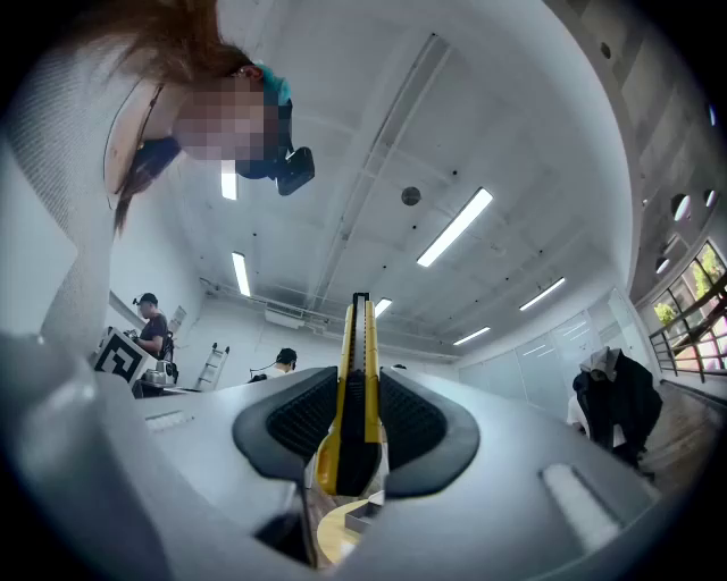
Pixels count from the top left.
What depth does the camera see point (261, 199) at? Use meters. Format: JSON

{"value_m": 2.119}

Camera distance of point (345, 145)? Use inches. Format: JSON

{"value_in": 64.8}

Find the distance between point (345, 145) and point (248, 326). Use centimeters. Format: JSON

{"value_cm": 414.5}

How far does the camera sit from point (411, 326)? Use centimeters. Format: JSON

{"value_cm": 494.1}

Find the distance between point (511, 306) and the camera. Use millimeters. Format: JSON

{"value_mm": 3691}

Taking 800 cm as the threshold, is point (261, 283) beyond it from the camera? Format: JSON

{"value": false}

